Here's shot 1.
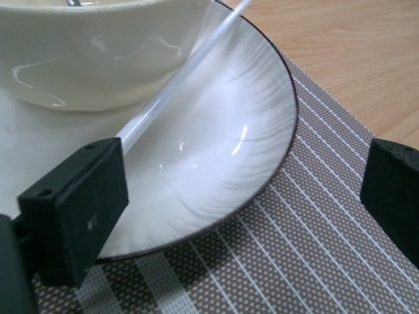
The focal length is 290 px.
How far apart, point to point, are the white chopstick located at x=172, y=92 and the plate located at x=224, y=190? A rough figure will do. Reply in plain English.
The distance of the white chopstick located at x=172, y=92 from the plate located at x=224, y=190 is about 3 inches.
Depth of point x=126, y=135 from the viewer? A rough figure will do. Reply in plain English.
Point x=126, y=135 has a depth from the camera of 6 inches.
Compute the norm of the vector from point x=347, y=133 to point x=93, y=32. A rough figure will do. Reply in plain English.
distance from point x=347, y=133 to point x=93, y=32 is roughly 6 inches
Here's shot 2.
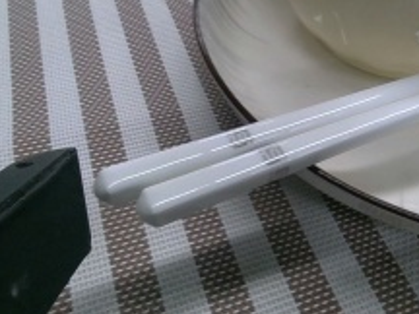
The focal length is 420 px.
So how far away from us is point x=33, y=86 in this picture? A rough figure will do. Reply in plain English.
The scene depth at point x=33, y=86 is 7 inches.
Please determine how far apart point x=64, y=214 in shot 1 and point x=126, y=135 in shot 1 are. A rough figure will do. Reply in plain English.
Taking depth into account, point x=64, y=214 in shot 1 and point x=126, y=135 in shot 1 are 3 inches apart.
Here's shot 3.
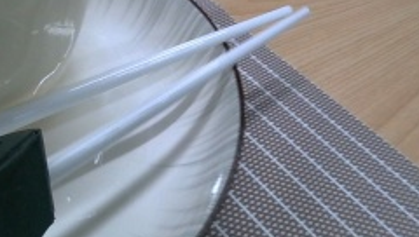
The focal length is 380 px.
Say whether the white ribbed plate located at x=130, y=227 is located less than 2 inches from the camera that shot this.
No
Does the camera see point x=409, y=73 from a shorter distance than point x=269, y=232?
No
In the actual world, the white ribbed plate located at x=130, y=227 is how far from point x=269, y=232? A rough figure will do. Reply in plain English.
A straight line from the white ribbed plate located at x=130, y=227 to point x=269, y=232 would be 2 inches long.
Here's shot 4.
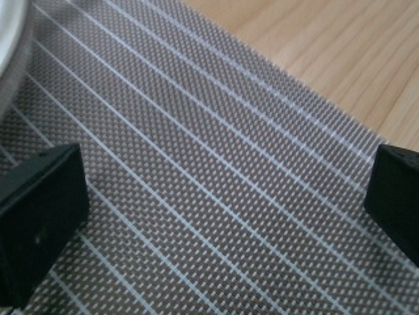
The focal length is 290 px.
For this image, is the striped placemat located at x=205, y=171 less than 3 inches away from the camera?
No
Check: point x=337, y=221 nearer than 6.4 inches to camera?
Yes
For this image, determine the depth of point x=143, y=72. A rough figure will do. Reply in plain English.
Point x=143, y=72 has a depth from the camera of 5 inches.
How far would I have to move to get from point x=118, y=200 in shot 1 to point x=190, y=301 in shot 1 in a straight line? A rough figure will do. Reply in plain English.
Straight-line distance, point x=118, y=200 in shot 1 to point x=190, y=301 in shot 1: 2 inches.
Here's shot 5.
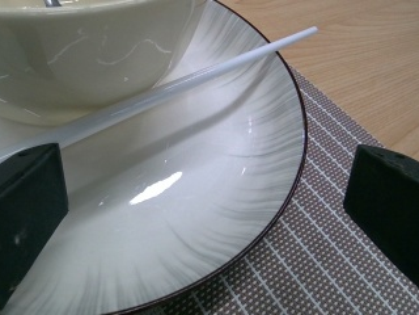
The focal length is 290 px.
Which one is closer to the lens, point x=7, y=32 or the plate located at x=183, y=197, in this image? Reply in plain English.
Of point x=7, y=32 and the plate located at x=183, y=197, the camera is closer to point x=7, y=32.
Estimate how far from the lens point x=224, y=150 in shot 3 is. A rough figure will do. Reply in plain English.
Point x=224, y=150 in shot 3 appears at a camera distance of 5 inches.
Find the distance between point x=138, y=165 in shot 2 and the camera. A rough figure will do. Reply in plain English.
The camera is separated from point x=138, y=165 in shot 2 by 4 inches.
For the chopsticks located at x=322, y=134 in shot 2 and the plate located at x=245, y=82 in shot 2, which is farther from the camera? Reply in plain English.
Checking the chopsticks located at x=322, y=134 in shot 2 against the plate located at x=245, y=82 in shot 2, the farther from the camera turns out to be the plate.
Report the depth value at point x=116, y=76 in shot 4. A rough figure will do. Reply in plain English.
The depth of point x=116, y=76 in shot 4 is 5 inches.
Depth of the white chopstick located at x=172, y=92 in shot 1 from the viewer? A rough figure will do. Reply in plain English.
Along the camera's viewing axis, the white chopstick located at x=172, y=92 in shot 1 is 6 inches out.
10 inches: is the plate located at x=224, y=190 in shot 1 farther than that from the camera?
No
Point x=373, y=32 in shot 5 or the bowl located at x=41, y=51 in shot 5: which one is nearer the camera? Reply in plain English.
Between point x=373, y=32 in shot 5 and the bowl located at x=41, y=51 in shot 5, the one that comes first in depth is the bowl located at x=41, y=51 in shot 5.
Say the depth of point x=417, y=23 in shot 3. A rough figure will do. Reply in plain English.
In camera coordinates, point x=417, y=23 in shot 3 has a depth of 9 inches.
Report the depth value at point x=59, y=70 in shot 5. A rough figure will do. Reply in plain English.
The photo places point x=59, y=70 in shot 5 at a depth of 3 inches.
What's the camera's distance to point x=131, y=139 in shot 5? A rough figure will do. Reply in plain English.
The distance from the camera to point x=131, y=139 in shot 5 comes out to 5 inches.
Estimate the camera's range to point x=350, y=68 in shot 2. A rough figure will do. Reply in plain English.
The scene depth at point x=350, y=68 in shot 2 is 6 inches.
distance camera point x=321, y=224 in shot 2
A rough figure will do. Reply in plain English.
The distance between the lens and point x=321, y=224 in shot 2 is 5 inches.
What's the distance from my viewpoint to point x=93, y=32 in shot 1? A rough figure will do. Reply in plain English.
Point x=93, y=32 in shot 1 appears at a camera distance of 3 inches.
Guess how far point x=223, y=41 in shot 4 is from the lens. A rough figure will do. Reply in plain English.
In camera coordinates, point x=223, y=41 in shot 4 has a depth of 5 inches.
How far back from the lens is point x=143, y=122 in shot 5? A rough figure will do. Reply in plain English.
The distance from the camera to point x=143, y=122 in shot 5 comes out to 5 inches.
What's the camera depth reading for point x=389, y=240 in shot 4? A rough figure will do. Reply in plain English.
The distance from the camera to point x=389, y=240 in shot 4 comes out to 4 inches.
